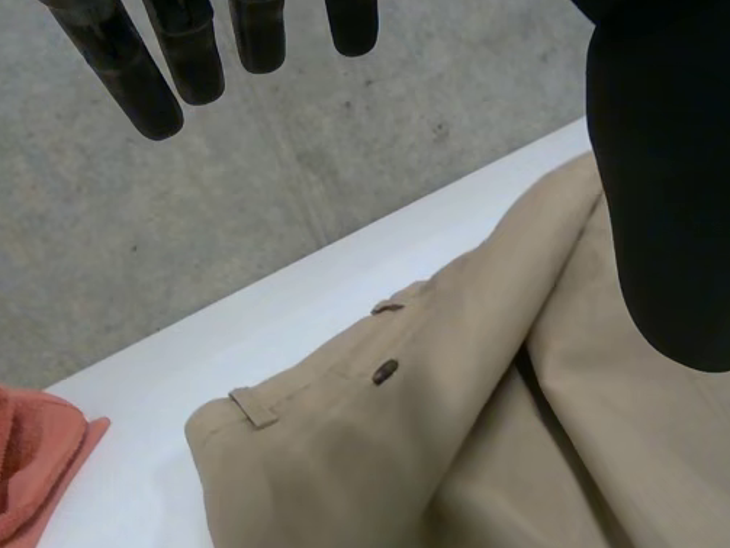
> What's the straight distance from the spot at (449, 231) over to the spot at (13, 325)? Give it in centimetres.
49.0
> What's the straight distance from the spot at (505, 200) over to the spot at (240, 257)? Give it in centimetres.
32.7
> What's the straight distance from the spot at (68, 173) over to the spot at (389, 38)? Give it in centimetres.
41.7
